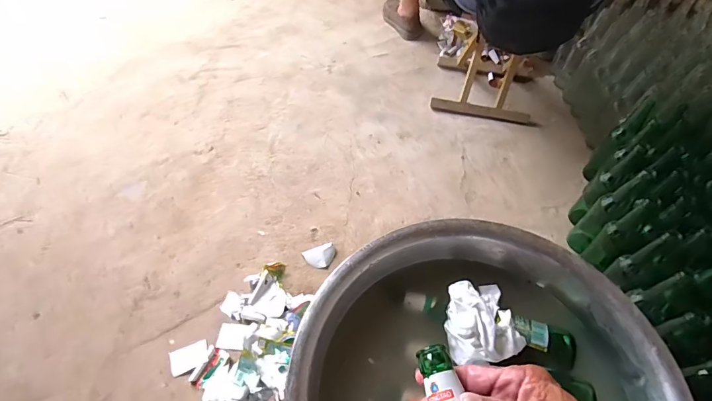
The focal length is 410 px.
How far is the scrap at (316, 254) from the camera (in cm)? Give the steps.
Edge pixels: (304, 260), (335, 249)
True size ≈ 7.5 cm
Size in the image = √((335 - 304)² + (260 - 249)²) = 33 px
Distance = focal length × true size / size in the image = 410 × 7.5 / 33 = 93.2 cm
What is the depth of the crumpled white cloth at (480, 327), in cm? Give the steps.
Edge pixels: (469, 280), (469, 364)
True size ≈ 11.4 cm
Size in the image = 364 - 280 = 84 px
Distance = focal length × true size / size in the image = 410 × 11.4 / 84 = 55.6 cm
